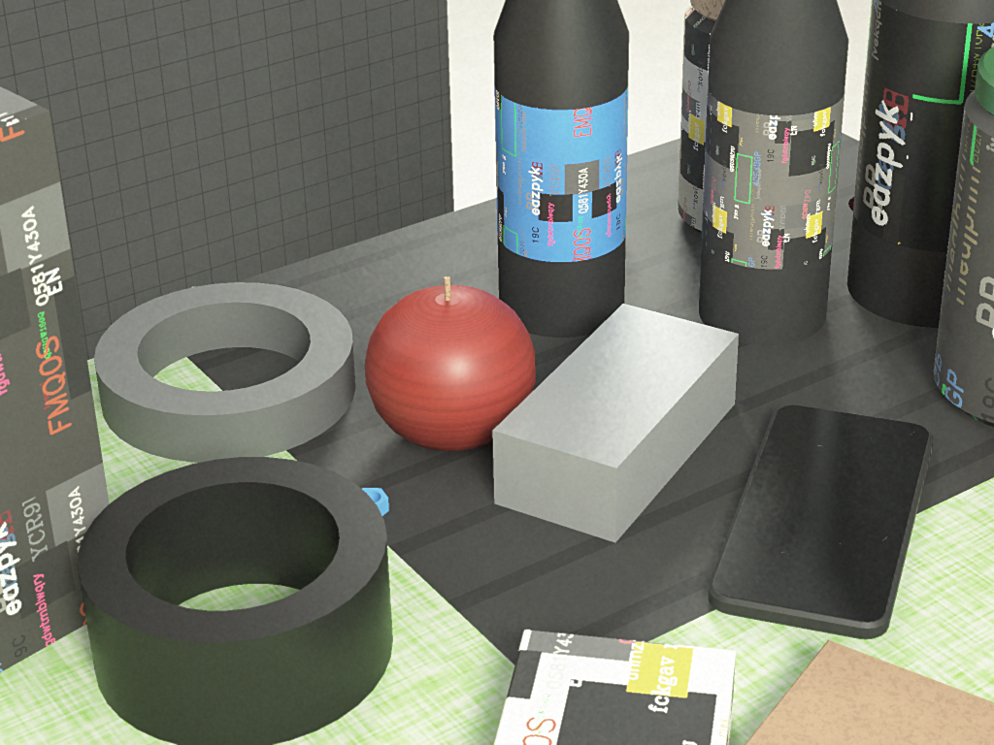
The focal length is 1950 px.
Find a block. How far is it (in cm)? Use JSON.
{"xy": [614, 421], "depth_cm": 77.8}
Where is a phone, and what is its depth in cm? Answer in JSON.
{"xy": [824, 523], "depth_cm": 76.4}
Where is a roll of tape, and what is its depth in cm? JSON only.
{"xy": [229, 413], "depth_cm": 81.0}
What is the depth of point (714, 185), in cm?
86.9
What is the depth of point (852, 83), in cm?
343.5
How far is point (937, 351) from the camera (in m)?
0.850
